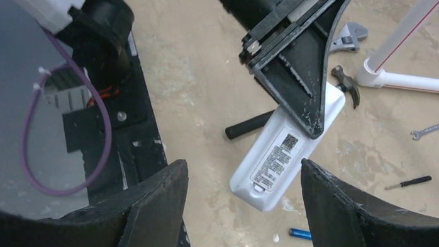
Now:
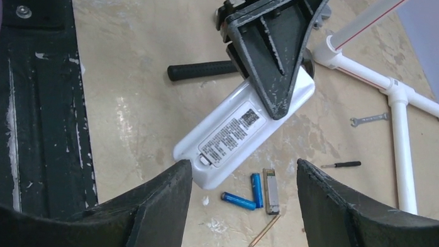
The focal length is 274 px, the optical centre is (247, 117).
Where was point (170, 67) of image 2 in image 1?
[227, 129]
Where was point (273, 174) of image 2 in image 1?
hidden
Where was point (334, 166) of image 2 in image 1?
[399, 185]
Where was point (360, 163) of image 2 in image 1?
[430, 177]
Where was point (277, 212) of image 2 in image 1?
hidden
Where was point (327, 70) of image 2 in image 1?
[375, 89]
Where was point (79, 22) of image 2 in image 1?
[156, 111]
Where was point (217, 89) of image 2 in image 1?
hidden
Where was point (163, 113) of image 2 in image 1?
[228, 168]
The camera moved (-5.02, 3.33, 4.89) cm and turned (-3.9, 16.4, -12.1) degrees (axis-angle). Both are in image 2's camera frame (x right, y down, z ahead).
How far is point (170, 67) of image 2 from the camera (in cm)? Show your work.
Match in image 1: (227, 129)
Lens distortion: small
Without the rotation = (227, 129) rotated by (3.9, -16.4, 12.1) degrees = (145, 97)
Disparity in y = 97 - 67 = 30 px
Pixels from centre = 97 - 117 = -20 px
Depth = (focal length * move down - pixels from centre * move ahead) / disparity = (274 * 3.33 - (-20) * 4.89) / 30 = (912.42 - (-97.8)) / 30 = 1010.22 / 30 = 33.7 cm
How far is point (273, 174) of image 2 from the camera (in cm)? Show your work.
Match in image 1: hidden, so can't triangulate
Depth by eye: about 35.9 cm
